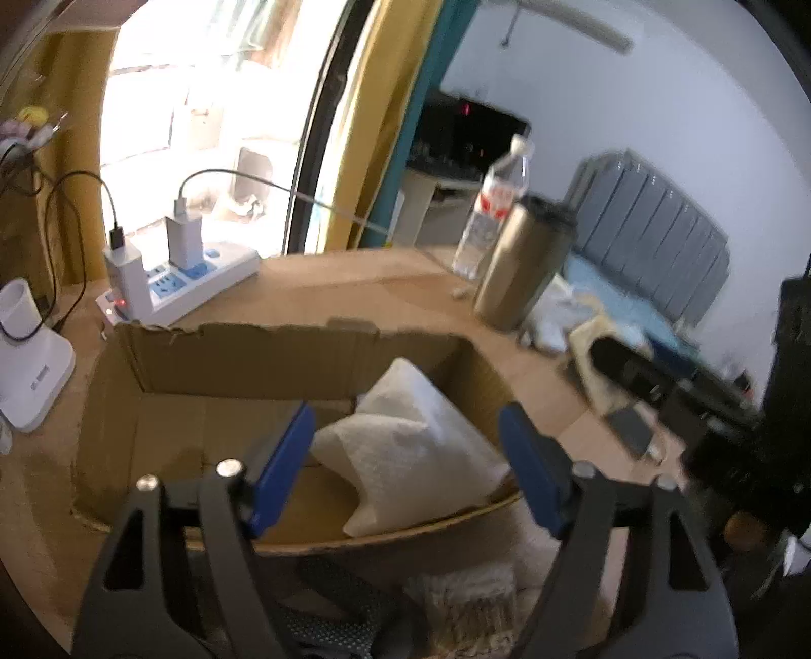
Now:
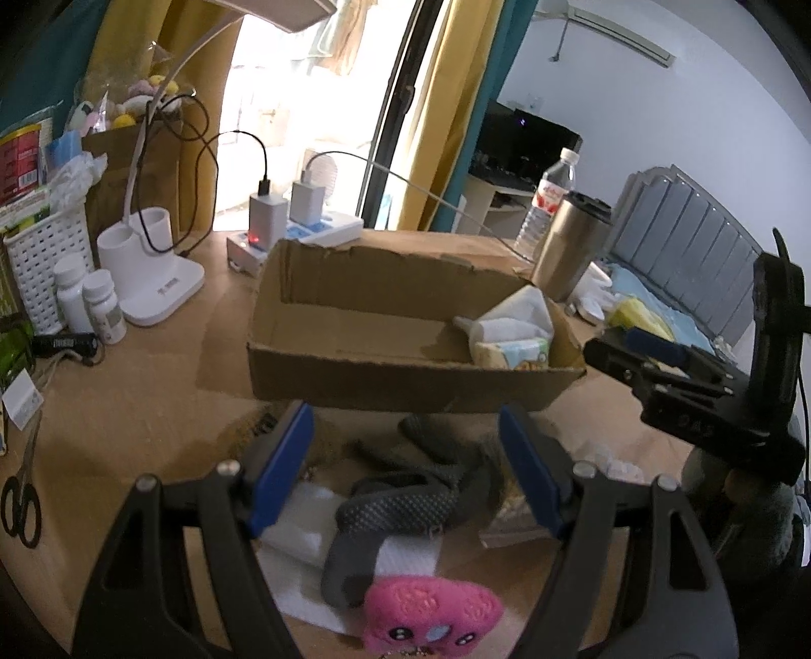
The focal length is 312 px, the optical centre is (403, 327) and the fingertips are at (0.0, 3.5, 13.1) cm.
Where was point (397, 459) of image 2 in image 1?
[293, 616]
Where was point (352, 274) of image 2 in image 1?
[213, 356]
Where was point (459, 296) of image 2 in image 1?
[362, 369]
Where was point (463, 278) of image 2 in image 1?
[365, 347]
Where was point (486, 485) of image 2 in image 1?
[407, 646]
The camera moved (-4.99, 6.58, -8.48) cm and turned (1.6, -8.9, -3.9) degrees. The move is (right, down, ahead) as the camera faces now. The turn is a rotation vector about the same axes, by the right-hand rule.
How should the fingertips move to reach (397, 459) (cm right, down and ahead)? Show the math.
Same point in image 1: (293, 616)
Lens distortion: too large to triangulate
Depth ≈ 18.9 cm
Right of the camera ≈ -0.4 cm
Down from the camera ≈ 8.5 cm
From the fingertips = (right, down, depth) − fingertips = (-0.4, 8.5, 18.9) − (0.0, 3.5, 13.1) = (-0.4, 5.0, 5.8) cm
If I closed now, would that point be between the fingertips? no
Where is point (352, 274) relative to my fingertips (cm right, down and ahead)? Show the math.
Same point in image 1: (213, 356)
Lens distortion: too large to triangulate
Depth ≈ 27.4 cm
Right of the camera ≈ -4.6 cm
Down from the camera ≈ -4.8 cm
From the fingertips = (right, down, depth) − fingertips = (-4.6, -4.8, 27.4) − (0.0, 3.5, 13.1) = (-4.6, -8.3, 14.3) cm
If I closed now, would that point be between the fingertips? no
